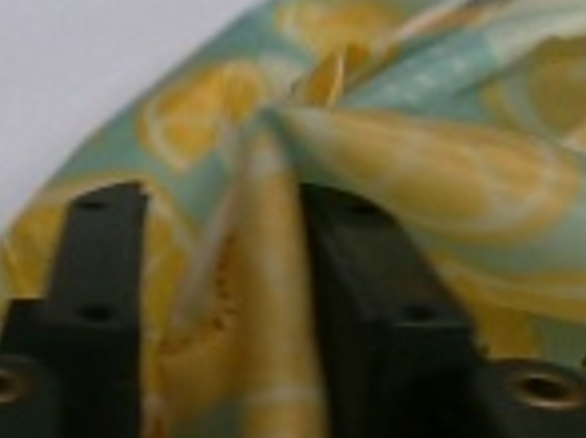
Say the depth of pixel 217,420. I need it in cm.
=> 9.4 cm
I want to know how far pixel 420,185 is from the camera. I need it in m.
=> 0.105 m
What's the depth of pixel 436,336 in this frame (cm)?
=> 8.2 cm
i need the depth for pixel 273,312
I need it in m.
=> 0.094 m
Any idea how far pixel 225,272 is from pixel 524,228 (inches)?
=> 1.4 in
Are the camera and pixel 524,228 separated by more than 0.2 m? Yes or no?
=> No
